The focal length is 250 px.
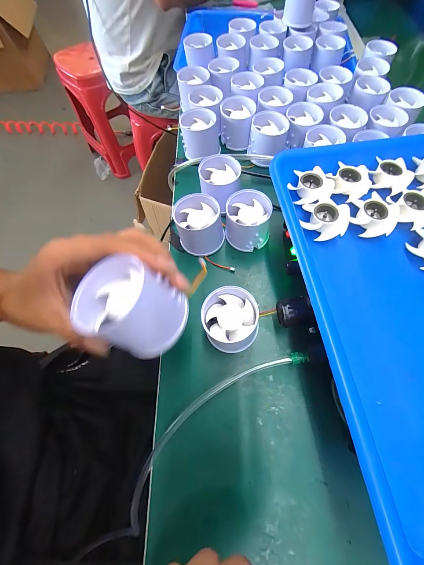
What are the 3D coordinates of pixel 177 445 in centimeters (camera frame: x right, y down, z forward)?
(-2.6, 14.3, 23.5)

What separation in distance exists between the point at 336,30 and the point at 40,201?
2.144m

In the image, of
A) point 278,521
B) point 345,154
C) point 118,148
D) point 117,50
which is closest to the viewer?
point 278,521

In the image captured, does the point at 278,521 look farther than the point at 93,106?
No

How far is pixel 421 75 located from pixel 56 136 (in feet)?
6.653

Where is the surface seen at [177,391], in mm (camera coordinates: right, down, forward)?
(-30, 110, 267)

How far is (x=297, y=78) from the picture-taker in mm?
360

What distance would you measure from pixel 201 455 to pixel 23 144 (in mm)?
2126

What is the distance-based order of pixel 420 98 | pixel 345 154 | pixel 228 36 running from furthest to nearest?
1. pixel 228 36
2. pixel 420 98
3. pixel 345 154

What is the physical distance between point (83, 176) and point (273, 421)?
79.73 inches

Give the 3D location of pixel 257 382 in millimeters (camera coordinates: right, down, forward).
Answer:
(49, 97, 244)

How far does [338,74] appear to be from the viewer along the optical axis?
1.159 feet

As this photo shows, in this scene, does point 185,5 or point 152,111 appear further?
point 152,111

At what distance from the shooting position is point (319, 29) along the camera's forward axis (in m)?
0.395

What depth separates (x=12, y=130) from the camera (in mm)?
1631

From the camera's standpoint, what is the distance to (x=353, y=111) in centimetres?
30.9

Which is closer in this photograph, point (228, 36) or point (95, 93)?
point (228, 36)

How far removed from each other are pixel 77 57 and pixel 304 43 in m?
1.105

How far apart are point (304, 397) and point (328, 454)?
4.6 centimetres

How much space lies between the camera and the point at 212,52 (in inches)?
16.80

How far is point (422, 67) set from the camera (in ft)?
2.993

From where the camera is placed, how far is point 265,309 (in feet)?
0.878

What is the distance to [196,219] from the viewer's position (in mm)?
286
